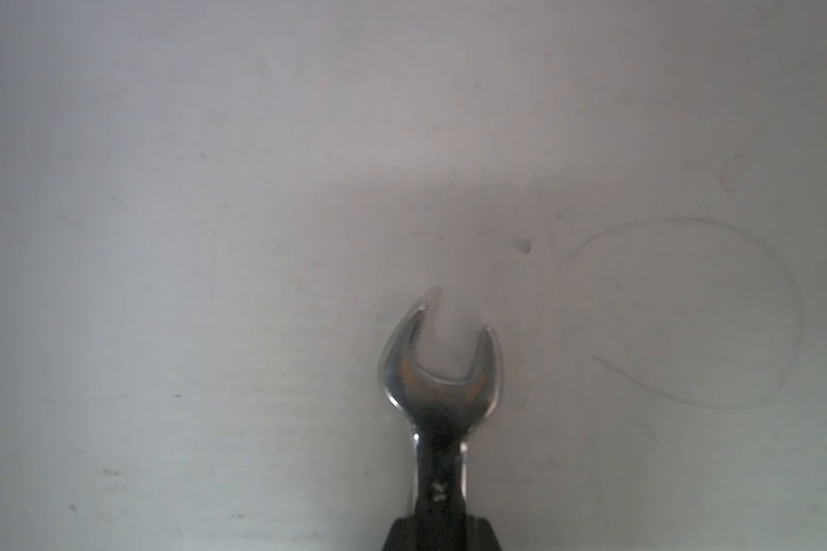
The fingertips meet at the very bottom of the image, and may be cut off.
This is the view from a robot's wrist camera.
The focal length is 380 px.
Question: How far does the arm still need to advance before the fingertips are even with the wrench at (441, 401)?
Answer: 0.4 inches in the pointing direction.

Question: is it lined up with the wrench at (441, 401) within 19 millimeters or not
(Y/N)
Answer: N

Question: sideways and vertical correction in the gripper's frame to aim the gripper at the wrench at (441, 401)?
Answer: Move the gripper 0.1 inches right and 1.3 inches up.

